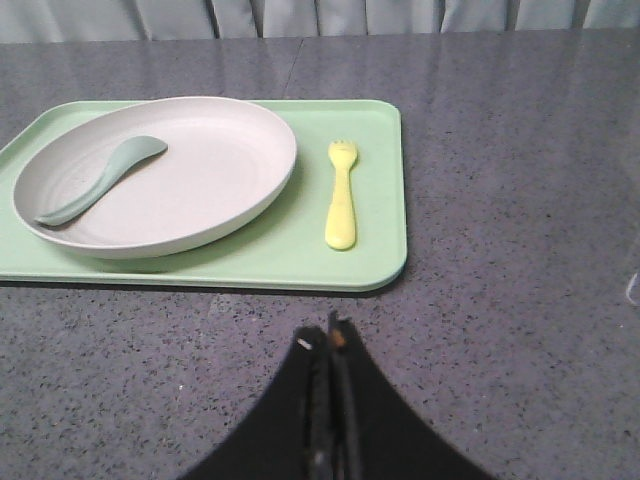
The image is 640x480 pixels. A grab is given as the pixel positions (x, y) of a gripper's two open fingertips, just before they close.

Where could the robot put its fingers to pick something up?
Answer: [[321, 194], [364, 193]]

